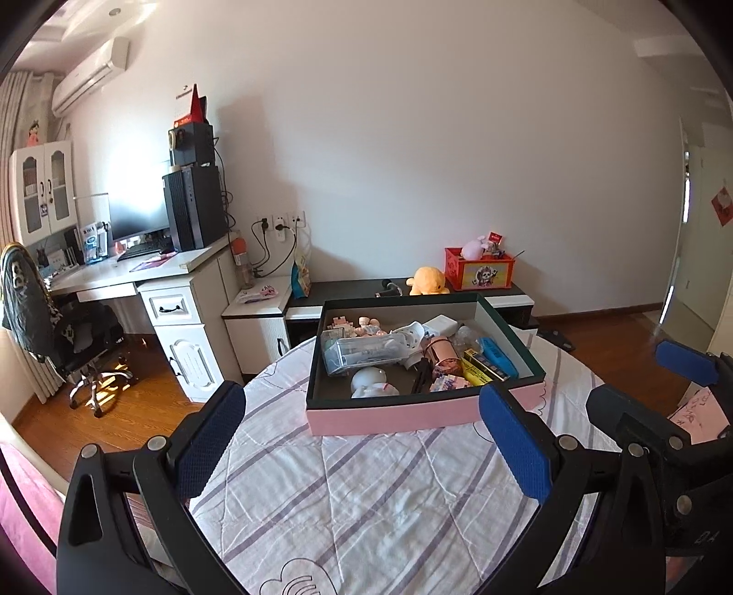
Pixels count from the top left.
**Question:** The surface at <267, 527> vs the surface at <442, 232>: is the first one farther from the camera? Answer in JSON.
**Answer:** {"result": false}

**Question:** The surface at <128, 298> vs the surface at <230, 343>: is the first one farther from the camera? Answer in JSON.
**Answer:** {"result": true}

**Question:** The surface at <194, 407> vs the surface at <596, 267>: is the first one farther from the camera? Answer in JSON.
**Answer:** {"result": false}

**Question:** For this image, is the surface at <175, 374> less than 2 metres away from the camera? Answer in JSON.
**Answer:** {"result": true}

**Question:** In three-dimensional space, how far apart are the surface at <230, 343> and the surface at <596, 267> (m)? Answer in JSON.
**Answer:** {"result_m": 2.44}

